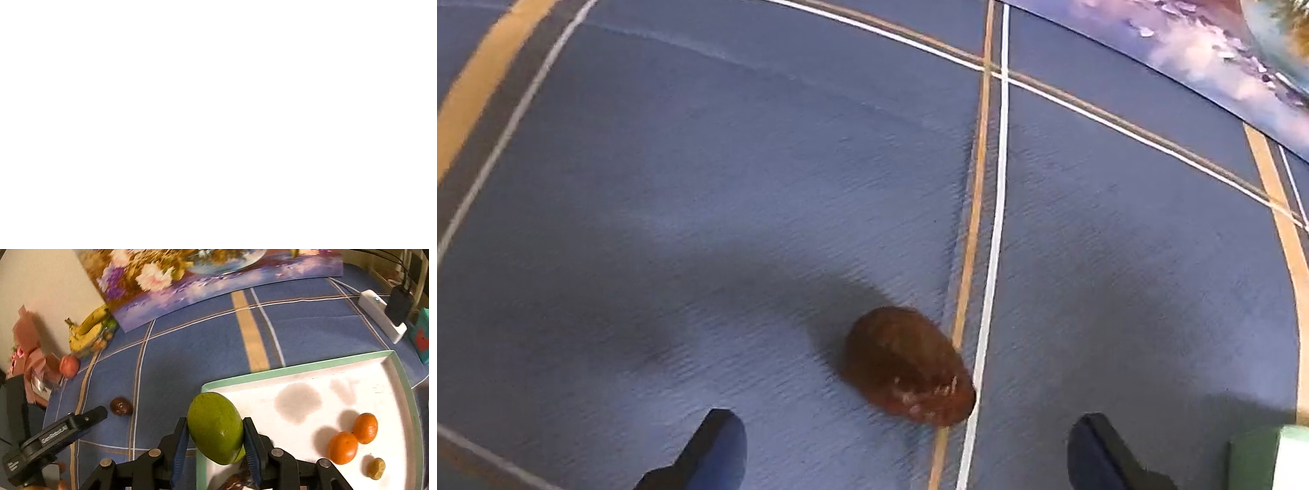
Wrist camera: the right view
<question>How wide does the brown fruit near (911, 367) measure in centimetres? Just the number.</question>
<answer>2.9</answer>
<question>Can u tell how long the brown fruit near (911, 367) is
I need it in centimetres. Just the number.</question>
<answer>4.5</answer>
